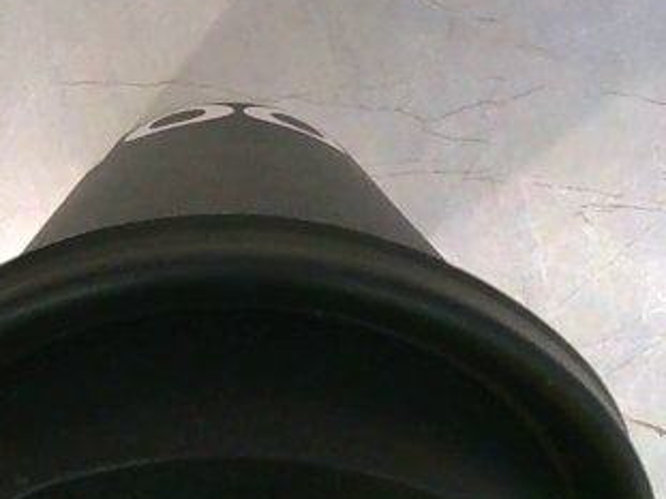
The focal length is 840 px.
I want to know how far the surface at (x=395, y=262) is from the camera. approximately 0.078 m
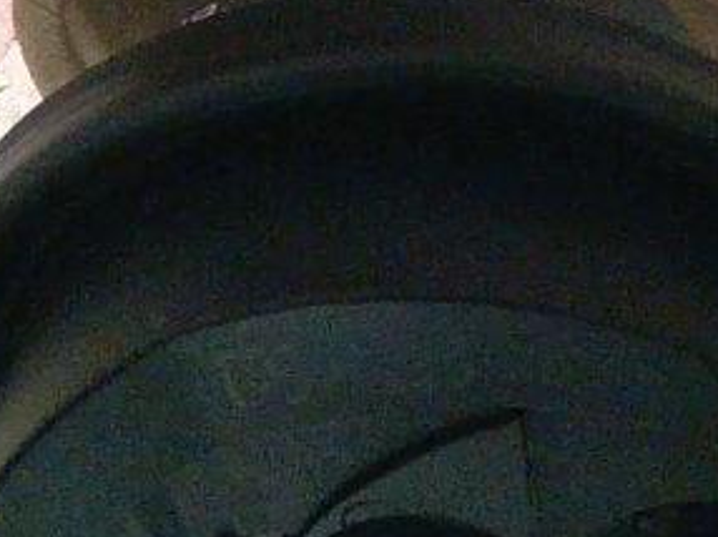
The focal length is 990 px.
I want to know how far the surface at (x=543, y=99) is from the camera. approximately 0.067 m
